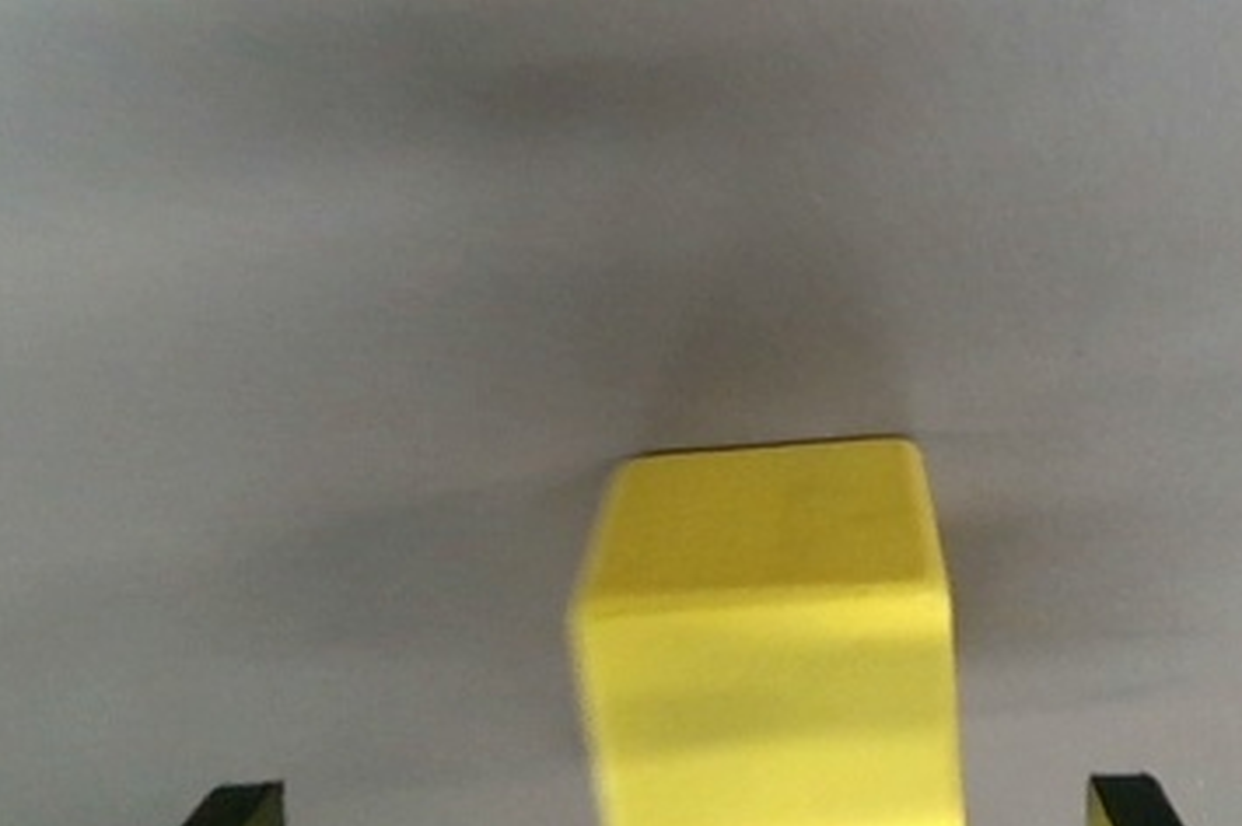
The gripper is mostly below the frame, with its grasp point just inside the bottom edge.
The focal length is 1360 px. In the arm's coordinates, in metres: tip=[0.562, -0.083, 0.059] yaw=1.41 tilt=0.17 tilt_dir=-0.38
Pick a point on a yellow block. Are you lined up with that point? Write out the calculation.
Yellow block: pixel (757, 621)
Where the gripper would land: (701, 719)
Offset right in the picture ≈ 0.008 m
Offset up in the picture ≈ 0.014 m
Picture right, in the arm's axes = (cos(yaw), sin(yaw)) = (cos(1.41), sin(1.41)) = (0.160, 0.987)
Picture up, in the arm's axes = (-sin(yaw), cos(yaw)) = (-0.987, 0.160)
Move = offset right * picture right + offset up * picture up = 0.008 * (0.160, 0.987) + 0.014 * (-0.987, 0.160) = (-0.013, 0.010) m
New position = tip + move = (0.562, -0.083) + (-0.013, 0.010) = (0.549, -0.073) m
Length of the move = sqrt((-0.013)^2 + 0.010^2) = 0.016 m
Lined up (within 0.02 m)? 0.016 < 0.02, so yes
